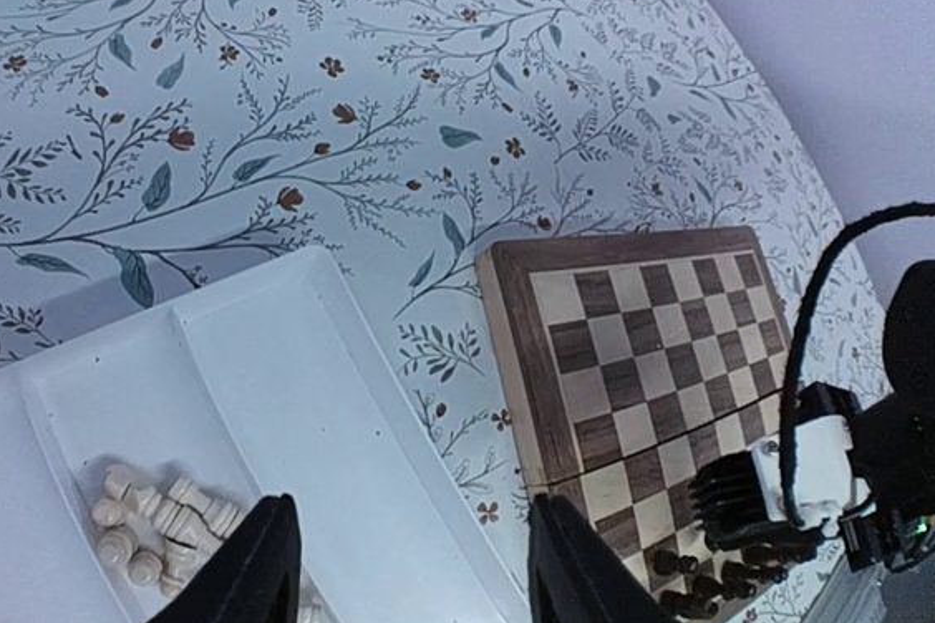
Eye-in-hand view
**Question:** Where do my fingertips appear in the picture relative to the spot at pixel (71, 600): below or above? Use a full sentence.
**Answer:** The fingertips appear above the spot at pixel (71, 600) in the picture.

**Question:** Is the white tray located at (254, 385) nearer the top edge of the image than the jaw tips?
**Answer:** Yes.

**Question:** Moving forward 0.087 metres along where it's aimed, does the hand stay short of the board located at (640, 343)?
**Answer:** Yes

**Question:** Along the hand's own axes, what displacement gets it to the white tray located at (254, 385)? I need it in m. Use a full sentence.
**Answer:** Shift 0.080 metres to the left, 0.094 metres down and 0.146 metres forward.

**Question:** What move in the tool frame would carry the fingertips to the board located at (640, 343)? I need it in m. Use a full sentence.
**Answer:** Shift 0.146 metres to the right, 0.122 metres down and 0.217 metres forward.

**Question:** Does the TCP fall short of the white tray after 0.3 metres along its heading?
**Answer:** No

